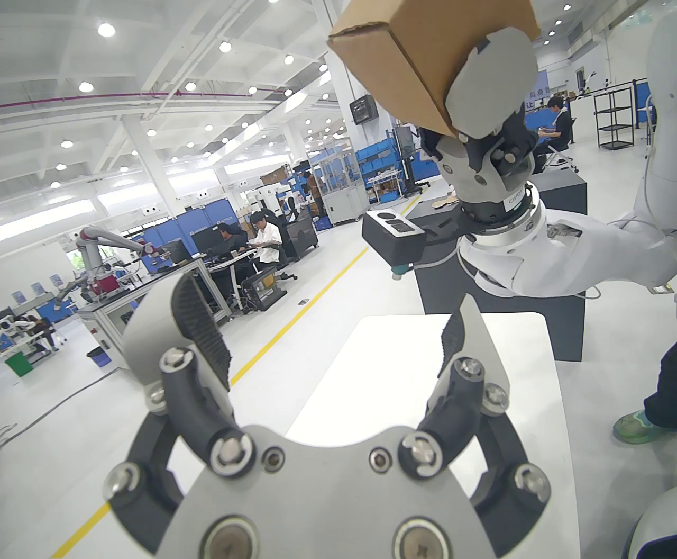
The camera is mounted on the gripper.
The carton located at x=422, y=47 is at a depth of 0.11 metres.
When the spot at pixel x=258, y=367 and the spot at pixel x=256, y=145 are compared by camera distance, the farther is the spot at pixel x=256, y=145.
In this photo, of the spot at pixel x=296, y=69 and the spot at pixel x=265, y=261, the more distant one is the spot at pixel x=296, y=69.
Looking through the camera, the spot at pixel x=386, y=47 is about 0.12 metres away.
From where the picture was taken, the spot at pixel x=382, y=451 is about 0.06 metres away.
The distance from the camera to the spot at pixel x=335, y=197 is 5.67 metres.
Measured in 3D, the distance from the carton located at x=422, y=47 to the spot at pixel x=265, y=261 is 3.52 metres.
